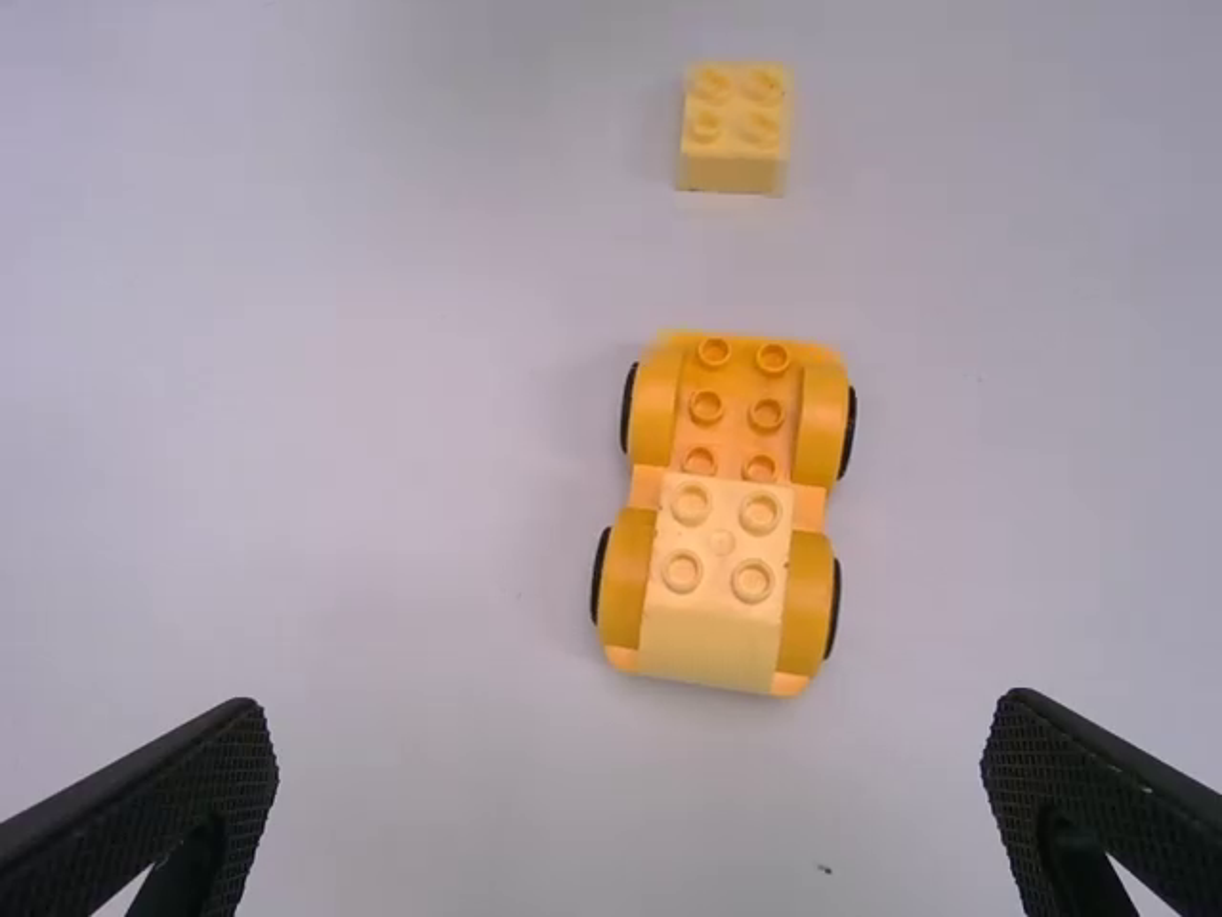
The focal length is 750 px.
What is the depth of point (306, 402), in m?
0.24
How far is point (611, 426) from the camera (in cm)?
22.5
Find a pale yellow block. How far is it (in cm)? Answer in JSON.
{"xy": [718, 564], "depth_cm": 17.1}
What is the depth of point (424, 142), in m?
0.26
